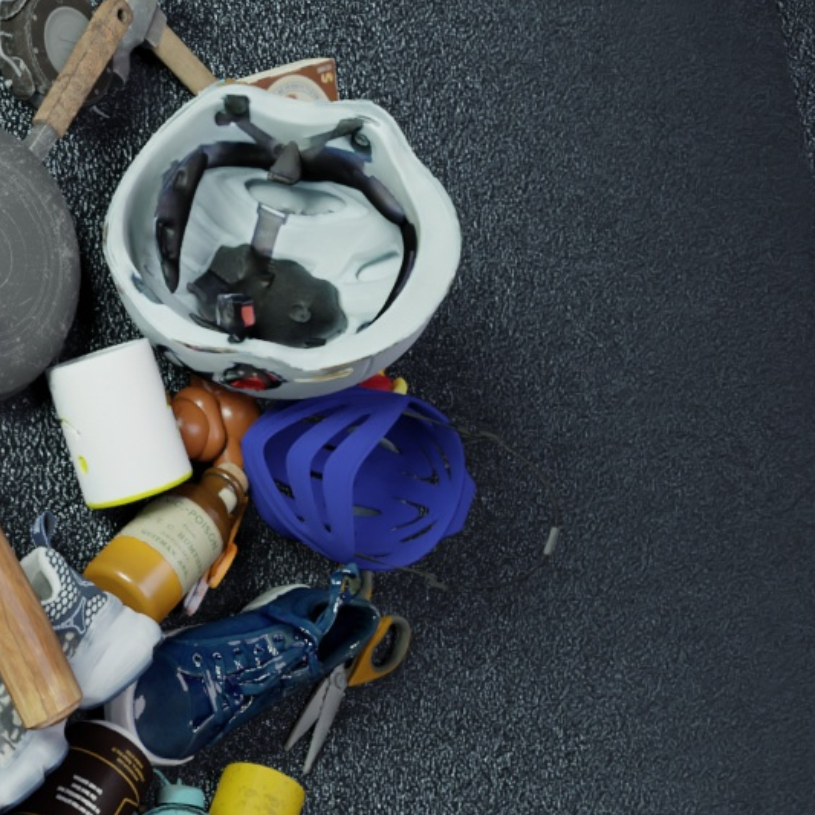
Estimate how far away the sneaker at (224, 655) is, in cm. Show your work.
Edge pixels: (110, 721), (356, 569)
True size parallel to the image plane ≈ 22.8 cm
Apparent size = sqrt((356 - 110)^2 + (721 - 569)^2) = 289 px
Focal length ≈ 1400 px
Depth = focal length * true size / apparent size = 1400 * 22.8 / 289 = 110.4 cm
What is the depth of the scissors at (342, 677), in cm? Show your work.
Edge pixels: (367, 573), (288, 750)
True size parallel to the image plane ≈ 17.8 cm
Apparent size = sqrt((367 - 288)^2 + (750 - 573)^2) = 194 px
Depth = focal length * true size / apparent size = 1400 * 17.8 / 194 = 128.5 cm
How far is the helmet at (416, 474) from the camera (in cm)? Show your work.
Edge pixels: (245, 464), (555, 504)
True size parallel to the image plane ≈ 25.0 cm
Apparent size = sqrt((555 - 245)^2 + (504 - 464)^2) = 313 px
Depth = focal length * true size / apparent size = 1400 * 25.0 / 313 = 111.8 cm
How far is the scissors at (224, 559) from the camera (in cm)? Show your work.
Edge pixels: (244, 510), (184, 611)
True size parallel to the image plane ≈ 9.6 cm
Apparent size = sqrt((244 - 184)^2 + (611 - 510)^2) = 117 px
Depth = focal length * true size / apparent size = 1400 * 9.6 / 117 = 114.9 cm
